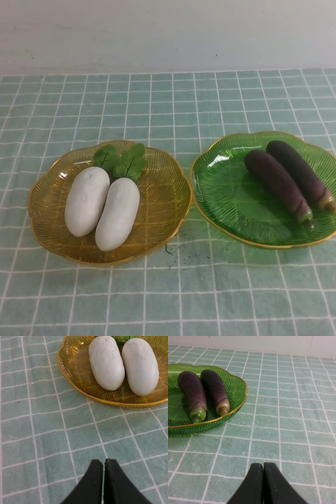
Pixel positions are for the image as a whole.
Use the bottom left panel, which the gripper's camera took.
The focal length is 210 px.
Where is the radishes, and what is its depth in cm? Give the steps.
Location: (107, 364)
Opposite edges: (91, 366), (122, 359)
Span in the image = sqrt((122 - 91)^2 + (366 - 359)^2) = 32 px
Real span: about 5.2 cm
Distance from the camera = focal length * real span / span in the image = 210 * 5.2 / 32 = 34.1 cm
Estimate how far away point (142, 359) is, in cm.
33.3
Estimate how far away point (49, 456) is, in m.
0.29
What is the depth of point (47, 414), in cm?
33.4
